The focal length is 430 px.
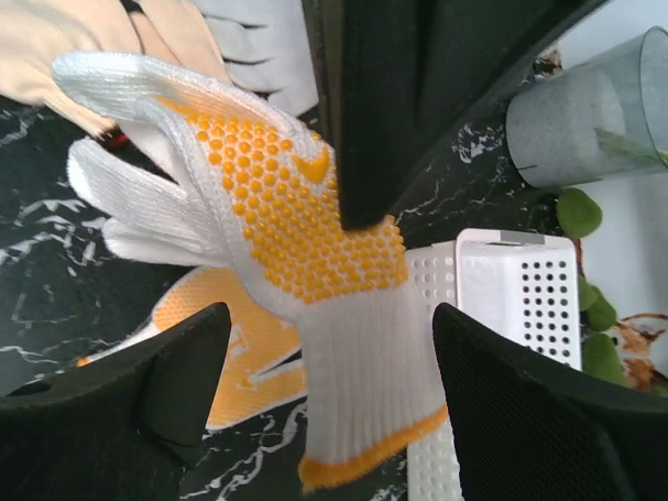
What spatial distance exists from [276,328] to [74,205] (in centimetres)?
17.5

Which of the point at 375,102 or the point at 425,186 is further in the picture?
the point at 425,186

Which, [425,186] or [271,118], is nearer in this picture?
[271,118]

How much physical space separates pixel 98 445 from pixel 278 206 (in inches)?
2.79

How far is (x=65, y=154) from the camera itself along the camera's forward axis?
290mm

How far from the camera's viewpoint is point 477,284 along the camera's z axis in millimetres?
513

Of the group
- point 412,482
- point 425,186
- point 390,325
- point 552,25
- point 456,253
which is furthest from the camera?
point 425,186

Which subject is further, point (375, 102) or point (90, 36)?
point (90, 36)

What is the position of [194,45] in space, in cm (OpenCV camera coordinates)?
(-10.1, -14.8, 31.3)

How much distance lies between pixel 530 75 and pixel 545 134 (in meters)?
0.150

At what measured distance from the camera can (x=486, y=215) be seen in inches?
21.37

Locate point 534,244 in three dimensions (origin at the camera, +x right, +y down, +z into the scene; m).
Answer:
(0.214, -0.006, 0.456)

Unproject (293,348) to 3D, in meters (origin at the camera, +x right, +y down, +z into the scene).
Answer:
(-0.035, 0.084, 0.370)

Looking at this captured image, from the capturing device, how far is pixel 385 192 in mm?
127

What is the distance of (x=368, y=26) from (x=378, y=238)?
0.061 metres

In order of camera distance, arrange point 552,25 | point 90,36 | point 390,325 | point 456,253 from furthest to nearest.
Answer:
point 456,253, point 90,36, point 390,325, point 552,25

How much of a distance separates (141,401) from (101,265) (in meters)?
0.250

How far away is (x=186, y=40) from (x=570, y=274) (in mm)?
462

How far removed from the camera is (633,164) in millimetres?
489

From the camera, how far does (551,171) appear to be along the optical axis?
55.7 cm

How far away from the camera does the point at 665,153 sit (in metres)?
0.470

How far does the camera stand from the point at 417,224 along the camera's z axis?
471 mm

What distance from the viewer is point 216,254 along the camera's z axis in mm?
123
